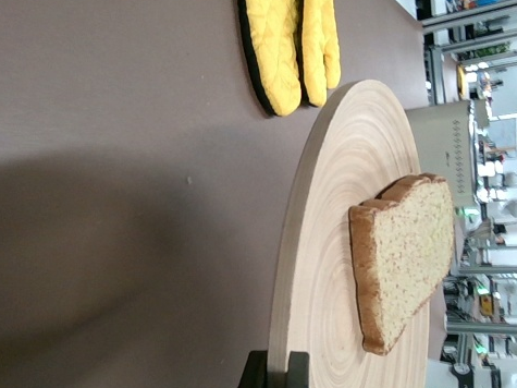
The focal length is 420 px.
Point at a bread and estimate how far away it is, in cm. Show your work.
Pixel: (404, 254)
Endpoints: (398, 180), (409, 324)
Apparent span = sqrt((409 - 398)^2 + (324 - 180)^2) = 144 px
Actual span: about 9.5 cm
Distance = focal length * actual span / apparent span = 420 * 9.5 / 144 = 27.7 cm
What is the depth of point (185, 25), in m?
0.337
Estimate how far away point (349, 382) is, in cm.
22.5
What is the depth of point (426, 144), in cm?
98.9
